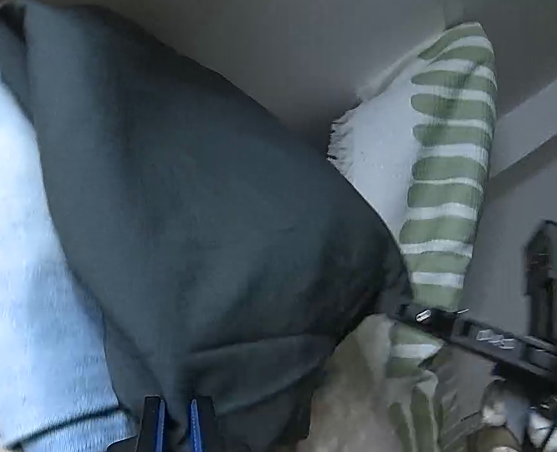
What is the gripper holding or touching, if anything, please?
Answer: A dark grey cloth
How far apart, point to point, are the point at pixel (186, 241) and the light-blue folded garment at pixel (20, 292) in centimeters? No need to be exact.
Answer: About 6 centimetres
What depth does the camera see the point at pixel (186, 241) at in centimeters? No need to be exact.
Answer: About 13 centimetres
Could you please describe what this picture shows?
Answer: A dark grey cloth is held up in front of a green-and-white striped fabric item, with light blue fabric on the left and black mechanical parts at the right and bottom edges.
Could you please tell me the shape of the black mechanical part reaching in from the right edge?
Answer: It is a long, narrow, straight bar.
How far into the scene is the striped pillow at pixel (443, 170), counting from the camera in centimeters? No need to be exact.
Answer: About 48 centimetres
